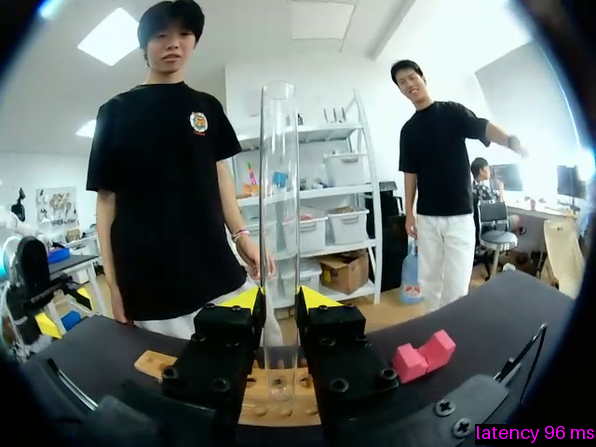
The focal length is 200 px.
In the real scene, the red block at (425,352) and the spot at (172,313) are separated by 47.7 cm, point to point.
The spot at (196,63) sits 163.8 cm from the camera.
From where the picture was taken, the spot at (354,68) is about 160.3 cm away.
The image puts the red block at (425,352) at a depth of 17.1 cm.
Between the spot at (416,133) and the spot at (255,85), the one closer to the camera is the spot at (416,133).
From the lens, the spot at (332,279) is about 151.8 cm away.
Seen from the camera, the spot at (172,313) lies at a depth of 34.5 cm.
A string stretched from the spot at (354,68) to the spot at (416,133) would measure 143.8 cm.
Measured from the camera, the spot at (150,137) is 32.9 cm away.
